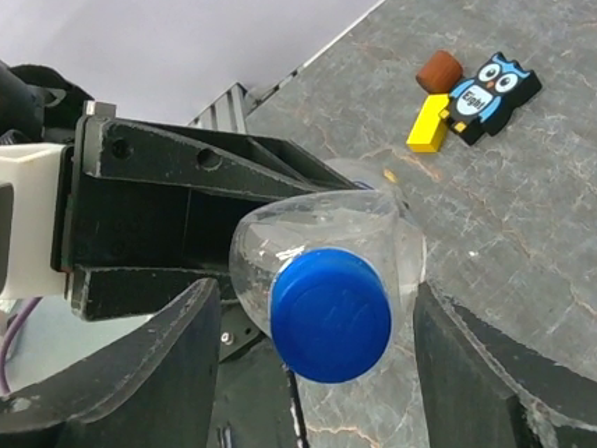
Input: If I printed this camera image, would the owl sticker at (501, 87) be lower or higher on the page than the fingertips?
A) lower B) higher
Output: B)
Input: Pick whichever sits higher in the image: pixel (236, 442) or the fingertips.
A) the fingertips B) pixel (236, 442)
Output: A)
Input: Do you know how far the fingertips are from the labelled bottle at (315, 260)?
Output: 0.7cm
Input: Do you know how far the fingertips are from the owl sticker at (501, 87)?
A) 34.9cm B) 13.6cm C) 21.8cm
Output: A)
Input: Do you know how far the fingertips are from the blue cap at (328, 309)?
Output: 0.7cm
